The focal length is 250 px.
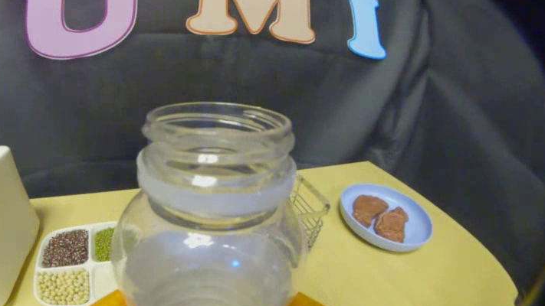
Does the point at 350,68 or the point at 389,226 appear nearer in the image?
the point at 389,226

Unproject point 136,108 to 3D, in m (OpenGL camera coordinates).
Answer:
(-0.280, 0.119, -0.470)

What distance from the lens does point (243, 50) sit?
0.526 metres

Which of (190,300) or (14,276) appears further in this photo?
(14,276)

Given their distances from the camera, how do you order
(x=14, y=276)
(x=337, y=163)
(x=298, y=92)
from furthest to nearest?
(x=337, y=163) → (x=298, y=92) → (x=14, y=276)

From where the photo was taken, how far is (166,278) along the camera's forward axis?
6.0 cm

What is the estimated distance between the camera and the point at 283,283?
0.239 ft

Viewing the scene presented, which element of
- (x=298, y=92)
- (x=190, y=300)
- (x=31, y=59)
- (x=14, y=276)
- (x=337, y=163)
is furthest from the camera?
(x=337, y=163)

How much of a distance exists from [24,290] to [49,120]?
41.3 cm

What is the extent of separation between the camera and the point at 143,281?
2.34 inches

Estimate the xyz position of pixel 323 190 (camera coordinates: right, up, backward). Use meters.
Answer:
(0.112, -0.088, -0.525)

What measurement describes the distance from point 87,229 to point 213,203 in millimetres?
313

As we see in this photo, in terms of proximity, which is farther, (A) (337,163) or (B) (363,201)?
(A) (337,163)

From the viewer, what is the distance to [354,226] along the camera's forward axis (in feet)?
1.258

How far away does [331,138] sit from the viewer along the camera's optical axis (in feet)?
2.411

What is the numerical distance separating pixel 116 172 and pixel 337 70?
65.2cm

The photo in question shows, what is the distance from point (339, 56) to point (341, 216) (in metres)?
0.487

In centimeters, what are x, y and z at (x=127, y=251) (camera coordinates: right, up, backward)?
(-4.4, -3.5, -6.3)

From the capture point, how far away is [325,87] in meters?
0.662

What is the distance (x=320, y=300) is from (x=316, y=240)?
0.120 meters

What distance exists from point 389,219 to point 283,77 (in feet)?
1.410

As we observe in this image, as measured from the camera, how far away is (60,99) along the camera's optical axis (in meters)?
0.377

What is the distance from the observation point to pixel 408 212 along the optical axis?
45.9 cm
